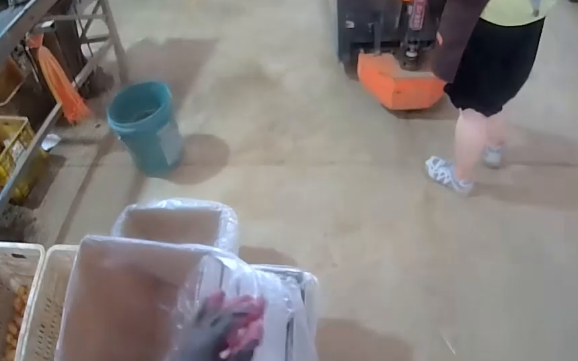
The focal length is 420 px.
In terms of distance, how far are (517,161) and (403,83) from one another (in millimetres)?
723

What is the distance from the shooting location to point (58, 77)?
1757 millimetres

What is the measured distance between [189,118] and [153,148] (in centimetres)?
38.9

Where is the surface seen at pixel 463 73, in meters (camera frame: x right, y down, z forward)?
(0.561, -0.356, 1.235)

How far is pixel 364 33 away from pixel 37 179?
1844 millimetres

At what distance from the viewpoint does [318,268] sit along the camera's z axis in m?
1.563

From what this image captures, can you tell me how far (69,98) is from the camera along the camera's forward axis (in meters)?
1.801

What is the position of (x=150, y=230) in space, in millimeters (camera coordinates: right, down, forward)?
(-482, 169, 1372)

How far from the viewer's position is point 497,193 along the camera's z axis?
174.8 centimetres

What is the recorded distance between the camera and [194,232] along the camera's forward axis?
4.462 feet

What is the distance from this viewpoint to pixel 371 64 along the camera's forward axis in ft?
6.561

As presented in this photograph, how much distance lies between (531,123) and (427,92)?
0.797 meters

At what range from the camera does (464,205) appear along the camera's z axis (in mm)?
1675

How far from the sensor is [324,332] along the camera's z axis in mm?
1399

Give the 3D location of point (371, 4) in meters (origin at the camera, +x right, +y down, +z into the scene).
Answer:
(0.390, -0.881, 1.904)

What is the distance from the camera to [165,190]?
187.4 centimetres
